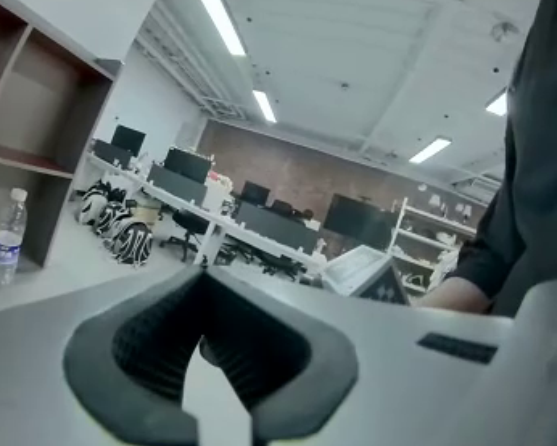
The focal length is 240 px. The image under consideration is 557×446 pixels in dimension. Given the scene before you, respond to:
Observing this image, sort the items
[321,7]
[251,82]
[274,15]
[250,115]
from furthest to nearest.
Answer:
[250,115], [251,82], [274,15], [321,7]

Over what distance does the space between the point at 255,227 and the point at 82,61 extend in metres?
2.17

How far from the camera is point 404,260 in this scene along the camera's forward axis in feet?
14.18

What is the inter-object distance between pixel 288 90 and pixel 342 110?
36.27 inches

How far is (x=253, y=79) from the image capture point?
333.1cm

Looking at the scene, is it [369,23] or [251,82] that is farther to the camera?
[251,82]

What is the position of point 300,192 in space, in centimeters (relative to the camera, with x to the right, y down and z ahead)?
(39.1, -52.8, 441.3)

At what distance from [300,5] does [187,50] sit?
183.8 centimetres

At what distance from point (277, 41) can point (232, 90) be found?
1.64 metres

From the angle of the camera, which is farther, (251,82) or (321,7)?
(251,82)

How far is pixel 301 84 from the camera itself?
10.698 feet

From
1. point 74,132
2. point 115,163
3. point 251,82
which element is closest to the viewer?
point 74,132

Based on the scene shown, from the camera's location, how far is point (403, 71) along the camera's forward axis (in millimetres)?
2350

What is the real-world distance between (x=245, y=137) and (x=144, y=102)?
6.574ft

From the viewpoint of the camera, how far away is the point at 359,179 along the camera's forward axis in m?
4.39

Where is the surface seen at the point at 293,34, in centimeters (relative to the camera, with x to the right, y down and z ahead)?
(29.3, -198.5, 218.3)

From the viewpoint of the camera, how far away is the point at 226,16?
1.52 m

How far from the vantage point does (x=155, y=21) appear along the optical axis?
7.068 ft

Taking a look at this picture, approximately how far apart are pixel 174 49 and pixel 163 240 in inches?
112.03

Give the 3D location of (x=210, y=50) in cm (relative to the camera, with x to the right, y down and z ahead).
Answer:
(-86.0, -243.5, 278.5)

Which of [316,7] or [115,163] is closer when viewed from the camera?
[316,7]

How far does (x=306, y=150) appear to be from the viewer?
14.359ft

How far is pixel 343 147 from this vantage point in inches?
170.30
